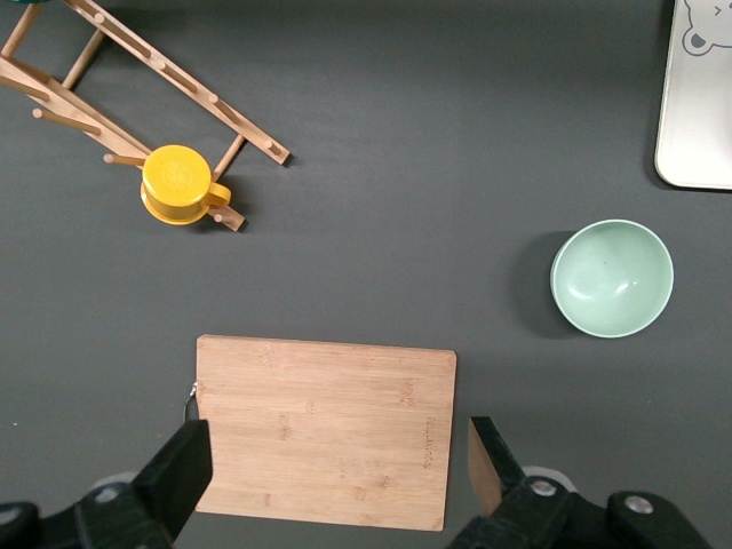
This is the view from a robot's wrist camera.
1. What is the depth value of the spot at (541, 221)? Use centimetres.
around 54.8 centimetres
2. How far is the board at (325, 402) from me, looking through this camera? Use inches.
around 22.2 inches
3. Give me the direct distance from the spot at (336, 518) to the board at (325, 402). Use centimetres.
around 15.8 centimetres
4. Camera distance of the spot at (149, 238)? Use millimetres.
around 569 millimetres
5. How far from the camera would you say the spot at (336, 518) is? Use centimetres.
around 57.7 centimetres
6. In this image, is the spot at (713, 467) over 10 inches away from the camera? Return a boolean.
true
